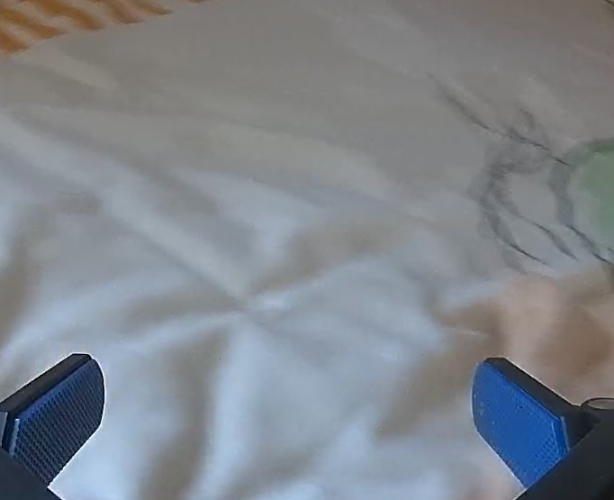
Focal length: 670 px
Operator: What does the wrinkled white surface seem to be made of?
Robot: Fabric
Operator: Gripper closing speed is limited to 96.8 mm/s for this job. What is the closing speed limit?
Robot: 96.8 mm/s
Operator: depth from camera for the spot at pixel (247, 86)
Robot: 345 millimetres from the camera.
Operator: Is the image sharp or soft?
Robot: Soft and slightly blurry
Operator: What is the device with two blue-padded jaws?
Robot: Gripper
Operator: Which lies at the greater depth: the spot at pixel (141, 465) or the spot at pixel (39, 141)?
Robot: Probably the spot at pixel (39, 141).
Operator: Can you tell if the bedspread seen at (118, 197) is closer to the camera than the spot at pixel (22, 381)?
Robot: Nope
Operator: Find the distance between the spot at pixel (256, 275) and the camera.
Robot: I'd say 236 millimetres.
